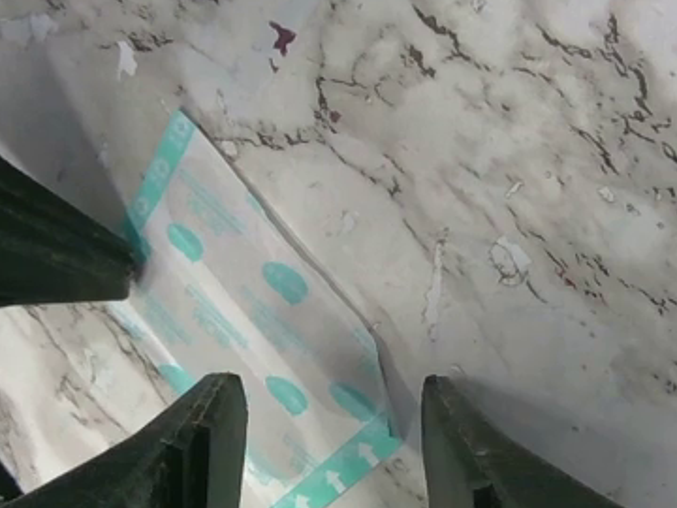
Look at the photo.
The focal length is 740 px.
Please determine how far apart point (x=292, y=145) and point (x=610, y=273) are. Report lengths in centimeters.
6.8
Depth of point (x=298, y=315) minus depth of point (x=610, y=273)? Report lengths in centimeters.
4.4
Check: point (x=292, y=145) nearer than 7.3 centimetres to camera? True or false?
false
Estimate how far point (x=499, y=396) lies from point (x=546, y=104) in the physical scene. Report lengths in centimeters.
5.6
I need to know if point (x=546, y=104) is closer than 5 centimetres to the camera. True or false?
false
